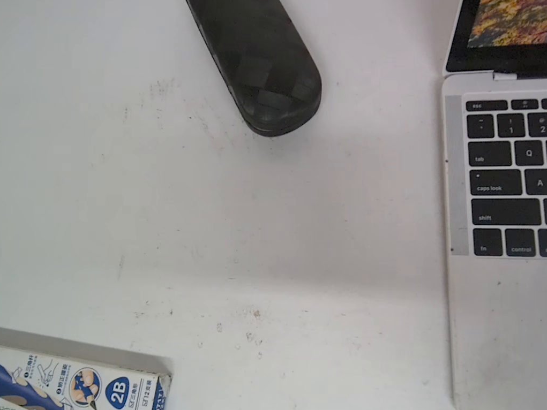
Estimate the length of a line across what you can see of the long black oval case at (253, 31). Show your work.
Actual size ≈ 6.0 cm
Opposite edges: (210, 53), (287, 15)
Apparent size = √((287 − 210)² + (53 − 15)²) = 86 px
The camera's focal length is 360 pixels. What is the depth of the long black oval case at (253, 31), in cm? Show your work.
Depth = focal length × actual size / apparent size = 360 × 6.0 / 86 = 25.1 cm
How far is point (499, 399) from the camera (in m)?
0.212
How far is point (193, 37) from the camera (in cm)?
30.0
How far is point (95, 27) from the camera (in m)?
0.317
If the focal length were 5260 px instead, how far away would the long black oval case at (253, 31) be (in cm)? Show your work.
Depth = focal length × actual size / apparent size = 5260 × 6.0 / 86 = 367.0 cm
